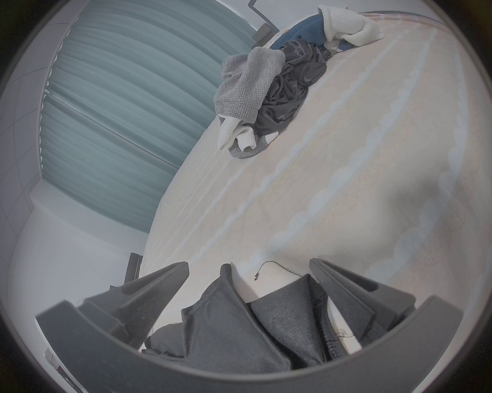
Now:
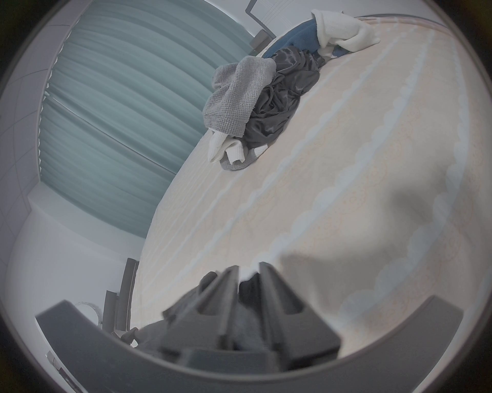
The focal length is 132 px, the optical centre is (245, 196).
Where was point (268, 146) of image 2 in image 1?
[279, 133]
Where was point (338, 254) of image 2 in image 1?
[356, 227]
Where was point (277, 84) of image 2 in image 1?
[286, 74]
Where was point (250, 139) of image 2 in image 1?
[262, 126]
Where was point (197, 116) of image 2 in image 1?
[200, 110]
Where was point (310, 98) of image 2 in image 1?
[319, 88]
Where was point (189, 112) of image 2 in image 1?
[192, 106]
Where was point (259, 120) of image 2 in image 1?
[271, 107]
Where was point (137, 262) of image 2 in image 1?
[140, 256]
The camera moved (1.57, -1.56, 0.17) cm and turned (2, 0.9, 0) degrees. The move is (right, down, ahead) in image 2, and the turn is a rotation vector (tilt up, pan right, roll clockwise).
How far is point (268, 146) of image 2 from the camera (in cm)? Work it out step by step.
Match in image 1: (279, 133)
Lens distortion: too large to triangulate
Depth by eye ≈ 21.0 cm
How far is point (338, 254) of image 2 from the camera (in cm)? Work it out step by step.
Match in image 1: (356, 227)
Lens distortion: too large to triangulate
Depth by eye ≈ 8.0 cm
